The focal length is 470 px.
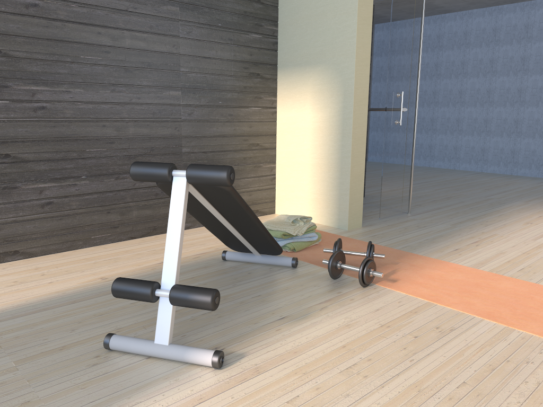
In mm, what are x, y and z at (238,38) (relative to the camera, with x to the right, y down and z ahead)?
(-275, -1395, 3972)

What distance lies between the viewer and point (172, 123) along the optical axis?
366 cm

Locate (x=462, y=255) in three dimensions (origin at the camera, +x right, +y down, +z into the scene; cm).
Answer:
(133, 36, 328)

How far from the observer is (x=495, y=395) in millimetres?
1629

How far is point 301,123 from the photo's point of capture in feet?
13.7

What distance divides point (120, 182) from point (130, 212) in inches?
9.7

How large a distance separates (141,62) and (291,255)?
69.4 inches

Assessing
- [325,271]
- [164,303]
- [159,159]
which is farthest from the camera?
[159,159]

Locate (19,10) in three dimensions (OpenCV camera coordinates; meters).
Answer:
(-1.52, -1.16, 2.83)

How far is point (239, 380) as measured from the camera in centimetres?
170

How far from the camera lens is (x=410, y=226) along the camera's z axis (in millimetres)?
4134

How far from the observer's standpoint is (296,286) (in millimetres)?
2639

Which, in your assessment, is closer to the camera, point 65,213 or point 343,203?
point 65,213

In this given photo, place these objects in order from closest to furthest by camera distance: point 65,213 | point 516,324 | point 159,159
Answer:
point 516,324 → point 65,213 → point 159,159

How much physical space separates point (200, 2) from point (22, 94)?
1.54m

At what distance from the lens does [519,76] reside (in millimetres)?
7668

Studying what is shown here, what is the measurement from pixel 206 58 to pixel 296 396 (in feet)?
9.53

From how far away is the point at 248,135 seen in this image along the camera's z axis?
4205 millimetres

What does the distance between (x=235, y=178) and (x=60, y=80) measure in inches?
64.7

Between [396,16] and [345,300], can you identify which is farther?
[396,16]

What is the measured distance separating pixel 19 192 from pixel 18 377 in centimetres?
161

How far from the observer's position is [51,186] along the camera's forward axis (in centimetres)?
311
